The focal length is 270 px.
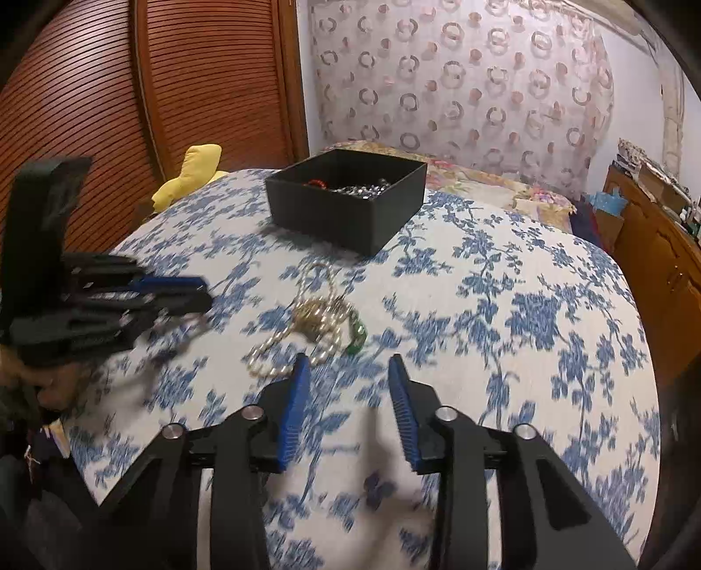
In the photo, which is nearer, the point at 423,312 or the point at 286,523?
the point at 286,523

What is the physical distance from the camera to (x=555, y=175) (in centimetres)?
140.1

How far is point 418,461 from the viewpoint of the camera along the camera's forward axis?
6.3 cm

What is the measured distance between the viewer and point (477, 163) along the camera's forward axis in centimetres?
170.3

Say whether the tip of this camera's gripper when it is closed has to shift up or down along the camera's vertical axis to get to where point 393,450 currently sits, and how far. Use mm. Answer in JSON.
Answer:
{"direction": "down", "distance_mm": 45}

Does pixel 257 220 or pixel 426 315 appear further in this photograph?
pixel 257 220

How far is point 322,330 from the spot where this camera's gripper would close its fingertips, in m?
0.05

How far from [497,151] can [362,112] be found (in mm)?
1098

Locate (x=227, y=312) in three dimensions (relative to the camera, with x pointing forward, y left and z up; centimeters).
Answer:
(20.0, 9.7, -1.3)

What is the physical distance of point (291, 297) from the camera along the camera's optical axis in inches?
8.23

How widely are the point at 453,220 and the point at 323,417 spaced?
9.94 inches

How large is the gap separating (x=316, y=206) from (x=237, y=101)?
104.2 cm

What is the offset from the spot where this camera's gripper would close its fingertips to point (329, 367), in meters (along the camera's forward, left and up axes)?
(0.035, 0.013, -0.008)

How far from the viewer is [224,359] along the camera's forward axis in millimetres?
169

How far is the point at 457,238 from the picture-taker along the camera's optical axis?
0.26 metres

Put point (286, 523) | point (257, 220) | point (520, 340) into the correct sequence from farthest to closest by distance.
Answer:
point (257, 220) > point (520, 340) > point (286, 523)

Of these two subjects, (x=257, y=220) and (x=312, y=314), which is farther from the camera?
(x=257, y=220)

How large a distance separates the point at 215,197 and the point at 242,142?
807 mm

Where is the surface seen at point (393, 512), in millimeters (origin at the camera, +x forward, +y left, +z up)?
(100, -22, -106)

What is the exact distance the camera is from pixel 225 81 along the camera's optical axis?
73.4 cm

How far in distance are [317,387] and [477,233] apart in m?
0.23

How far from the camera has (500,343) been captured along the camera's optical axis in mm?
167

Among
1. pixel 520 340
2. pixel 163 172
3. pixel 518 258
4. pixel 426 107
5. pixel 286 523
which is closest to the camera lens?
pixel 286 523

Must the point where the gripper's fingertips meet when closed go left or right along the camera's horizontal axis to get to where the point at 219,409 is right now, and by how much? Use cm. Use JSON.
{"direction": "left", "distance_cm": 8.1}

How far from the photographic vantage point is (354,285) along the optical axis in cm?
21.5

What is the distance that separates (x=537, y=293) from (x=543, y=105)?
198.5cm

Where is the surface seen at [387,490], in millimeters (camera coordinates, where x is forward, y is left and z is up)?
(109, -20, -97)
